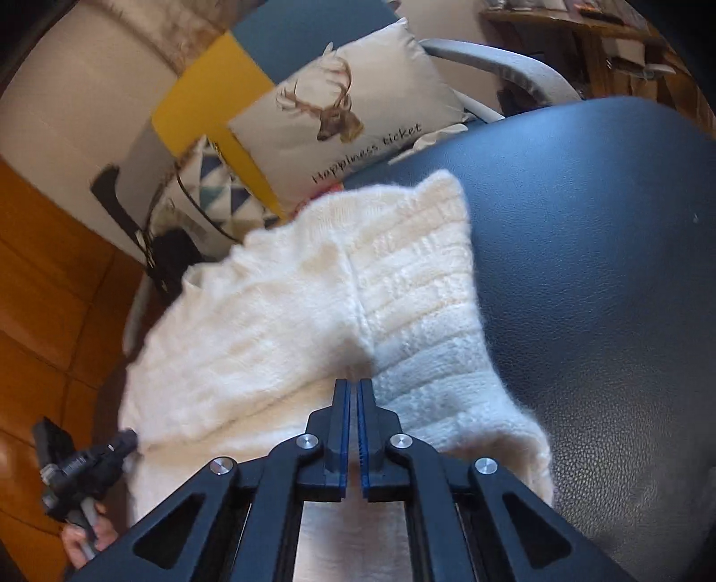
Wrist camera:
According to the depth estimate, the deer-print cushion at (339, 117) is 443 millimetres from the camera.
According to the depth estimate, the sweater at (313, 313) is 139 millimetres from the camera.
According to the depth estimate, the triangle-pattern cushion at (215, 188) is 563 millimetres from the camera.
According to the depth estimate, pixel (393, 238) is 135 millimetres from the camera.
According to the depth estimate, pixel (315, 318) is 136 millimetres from the camera.
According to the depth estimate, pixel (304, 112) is 442 millimetres from the camera.
